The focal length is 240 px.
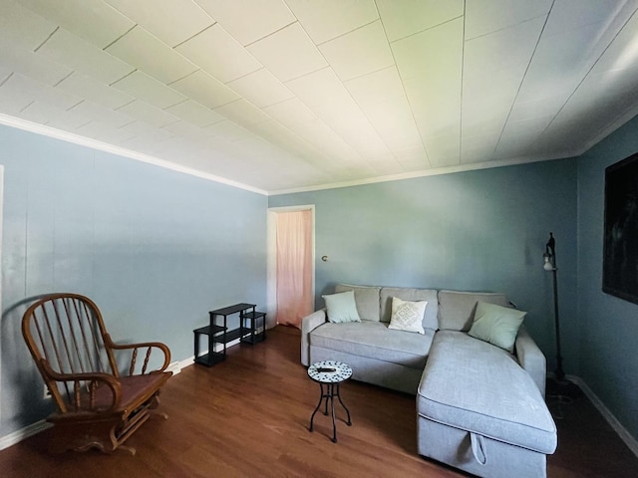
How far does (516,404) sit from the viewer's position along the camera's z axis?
149 centimetres

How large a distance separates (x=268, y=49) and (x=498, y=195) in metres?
2.98

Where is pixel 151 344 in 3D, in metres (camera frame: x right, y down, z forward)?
(-1.45, 0.91, 2.09)

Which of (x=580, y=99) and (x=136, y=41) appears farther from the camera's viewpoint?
(x=580, y=99)

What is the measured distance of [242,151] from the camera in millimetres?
2553

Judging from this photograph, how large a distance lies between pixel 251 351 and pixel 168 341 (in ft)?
3.55

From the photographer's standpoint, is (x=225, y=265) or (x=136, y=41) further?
(x=225, y=265)

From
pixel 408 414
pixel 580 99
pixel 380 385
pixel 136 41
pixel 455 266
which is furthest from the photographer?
pixel 455 266

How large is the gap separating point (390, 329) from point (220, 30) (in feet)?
9.53

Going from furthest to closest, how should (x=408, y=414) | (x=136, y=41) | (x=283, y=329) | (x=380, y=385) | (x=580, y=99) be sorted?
(x=283, y=329)
(x=380, y=385)
(x=408, y=414)
(x=580, y=99)
(x=136, y=41)

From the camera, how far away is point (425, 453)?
5.36ft

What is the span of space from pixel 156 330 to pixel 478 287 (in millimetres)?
3810

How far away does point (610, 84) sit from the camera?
4.85 ft

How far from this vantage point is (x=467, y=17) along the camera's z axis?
1.03 meters

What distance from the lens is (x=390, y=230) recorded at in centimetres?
349

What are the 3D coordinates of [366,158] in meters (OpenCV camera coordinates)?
(0.55, -0.94, 2.83)

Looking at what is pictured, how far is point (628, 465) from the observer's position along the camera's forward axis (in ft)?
5.19

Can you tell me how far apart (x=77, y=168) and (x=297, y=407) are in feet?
9.59

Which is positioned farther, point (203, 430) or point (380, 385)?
point (380, 385)

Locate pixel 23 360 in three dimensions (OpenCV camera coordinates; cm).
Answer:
(-227, 94, 186)

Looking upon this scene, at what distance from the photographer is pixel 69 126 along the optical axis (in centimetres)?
198

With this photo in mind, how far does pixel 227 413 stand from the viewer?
2.11 meters

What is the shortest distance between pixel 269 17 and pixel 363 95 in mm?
756
